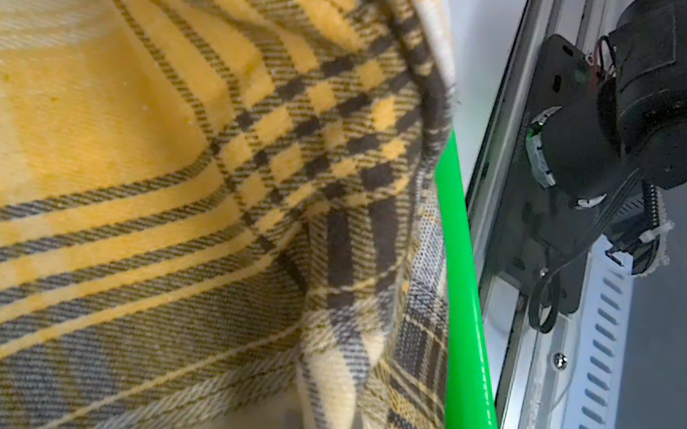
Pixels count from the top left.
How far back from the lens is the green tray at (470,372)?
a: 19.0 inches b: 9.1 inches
b
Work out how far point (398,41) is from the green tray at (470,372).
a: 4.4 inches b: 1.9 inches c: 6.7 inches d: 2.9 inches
c
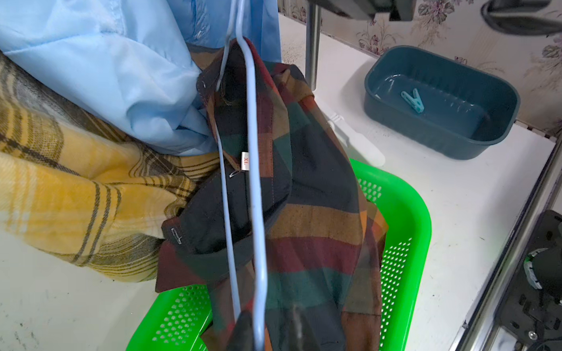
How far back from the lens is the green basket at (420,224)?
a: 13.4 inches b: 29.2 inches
a
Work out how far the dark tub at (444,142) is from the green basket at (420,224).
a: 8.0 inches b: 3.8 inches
a
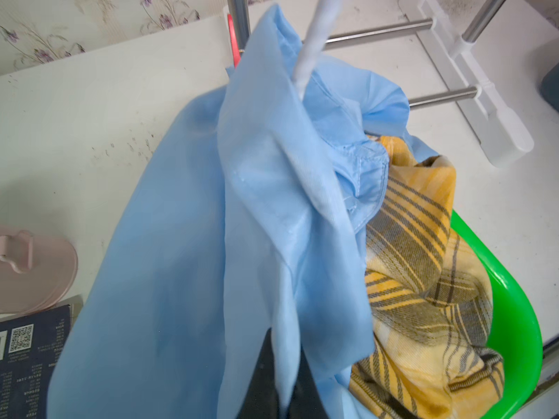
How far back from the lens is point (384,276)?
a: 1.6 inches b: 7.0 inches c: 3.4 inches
b
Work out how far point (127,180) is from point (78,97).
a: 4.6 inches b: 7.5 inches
b
